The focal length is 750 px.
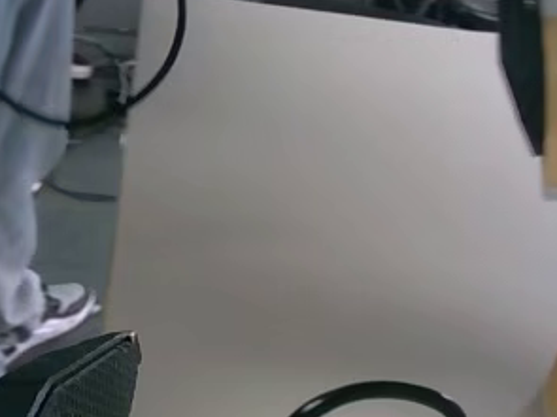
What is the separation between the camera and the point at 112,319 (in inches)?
15.75

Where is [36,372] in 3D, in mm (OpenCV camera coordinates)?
(-26, 18, 82)

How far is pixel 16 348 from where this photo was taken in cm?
120.2

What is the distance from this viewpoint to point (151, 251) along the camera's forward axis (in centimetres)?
44.3

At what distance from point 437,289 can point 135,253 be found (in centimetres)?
18.4

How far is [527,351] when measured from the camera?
42.9 centimetres

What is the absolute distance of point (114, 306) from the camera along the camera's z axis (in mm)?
407

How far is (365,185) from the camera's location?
1.723ft

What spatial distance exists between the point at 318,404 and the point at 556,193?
0.118 metres

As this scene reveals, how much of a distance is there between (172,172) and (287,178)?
3.08 inches

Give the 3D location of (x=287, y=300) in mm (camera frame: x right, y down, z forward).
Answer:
(6, 54, 431)

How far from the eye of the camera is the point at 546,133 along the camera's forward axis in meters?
0.271

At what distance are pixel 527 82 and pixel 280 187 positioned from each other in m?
0.256

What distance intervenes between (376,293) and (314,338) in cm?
5.6

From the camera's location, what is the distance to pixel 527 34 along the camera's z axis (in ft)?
0.880

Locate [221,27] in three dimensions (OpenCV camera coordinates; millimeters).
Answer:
(-48, -157, 666)

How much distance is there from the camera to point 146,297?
16.36 inches
